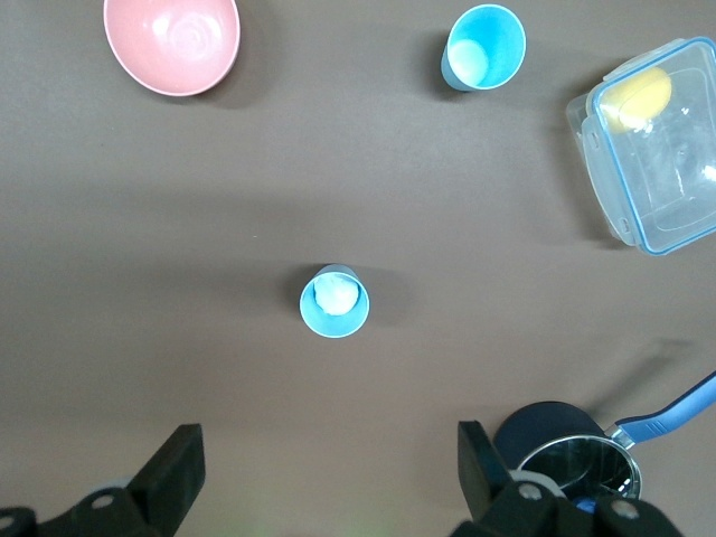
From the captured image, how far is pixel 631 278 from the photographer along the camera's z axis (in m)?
0.556

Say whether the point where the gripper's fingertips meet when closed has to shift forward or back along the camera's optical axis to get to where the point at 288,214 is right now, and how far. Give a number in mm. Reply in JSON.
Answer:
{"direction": "forward", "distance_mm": 366}

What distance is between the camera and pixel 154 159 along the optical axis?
511mm

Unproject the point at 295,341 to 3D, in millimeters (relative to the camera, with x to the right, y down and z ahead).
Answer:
(-86, 95, 574)

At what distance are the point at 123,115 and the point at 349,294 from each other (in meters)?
0.336

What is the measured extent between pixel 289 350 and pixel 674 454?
576mm

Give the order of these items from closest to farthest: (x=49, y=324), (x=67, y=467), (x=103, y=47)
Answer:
(x=103, y=47)
(x=49, y=324)
(x=67, y=467)

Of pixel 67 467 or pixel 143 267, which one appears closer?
pixel 143 267

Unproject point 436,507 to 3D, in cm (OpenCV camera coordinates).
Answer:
(11.4, 35.6, 64.6)

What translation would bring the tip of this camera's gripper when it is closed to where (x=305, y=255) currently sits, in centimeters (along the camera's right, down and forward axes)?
(-5.8, -7.8, 38.0)

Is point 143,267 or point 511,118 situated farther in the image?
point 143,267

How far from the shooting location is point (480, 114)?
0.503m

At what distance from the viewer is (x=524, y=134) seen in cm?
50.9

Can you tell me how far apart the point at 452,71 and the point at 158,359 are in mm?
507

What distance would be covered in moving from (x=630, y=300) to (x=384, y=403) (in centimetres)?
35.4

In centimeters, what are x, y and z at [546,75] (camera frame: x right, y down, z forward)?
(21.3, -22.3, 49.2)

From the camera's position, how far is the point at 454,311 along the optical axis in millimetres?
565

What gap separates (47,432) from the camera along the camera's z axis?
0.603 meters

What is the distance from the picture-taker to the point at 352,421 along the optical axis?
1.987 feet

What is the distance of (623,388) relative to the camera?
59.9 cm

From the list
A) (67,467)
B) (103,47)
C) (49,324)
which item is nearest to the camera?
(103,47)

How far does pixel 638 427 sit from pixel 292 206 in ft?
1.646

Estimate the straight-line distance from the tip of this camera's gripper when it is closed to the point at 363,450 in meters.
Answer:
0.496

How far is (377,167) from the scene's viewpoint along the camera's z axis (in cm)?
51.7

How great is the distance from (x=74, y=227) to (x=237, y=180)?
0.700ft

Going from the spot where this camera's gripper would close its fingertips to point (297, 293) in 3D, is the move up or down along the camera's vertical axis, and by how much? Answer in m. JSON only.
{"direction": "up", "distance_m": 0.030}

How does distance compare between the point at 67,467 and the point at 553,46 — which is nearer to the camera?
the point at 553,46
